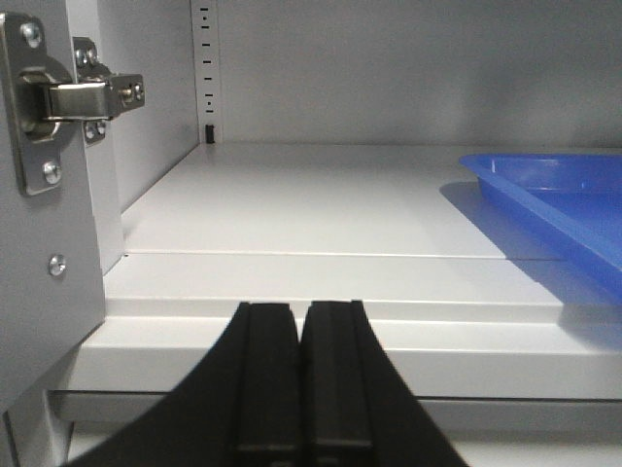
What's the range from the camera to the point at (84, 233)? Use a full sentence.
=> The estimated depth of the point at (84, 233) from the camera is 200 millimeters.
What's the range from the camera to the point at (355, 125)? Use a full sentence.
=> The estimated depth of the point at (355, 125) from the camera is 605 millimeters.
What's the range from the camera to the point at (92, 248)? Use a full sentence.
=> The estimated depth of the point at (92, 248) from the camera is 207 millimeters.
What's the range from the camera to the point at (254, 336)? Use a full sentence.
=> The estimated depth of the point at (254, 336) from the camera is 98 millimeters.
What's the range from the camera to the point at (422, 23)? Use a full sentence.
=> The estimated depth of the point at (422, 23) from the camera is 567 millimeters.
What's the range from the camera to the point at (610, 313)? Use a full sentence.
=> The estimated depth of the point at (610, 313) from the camera is 221 millimeters.
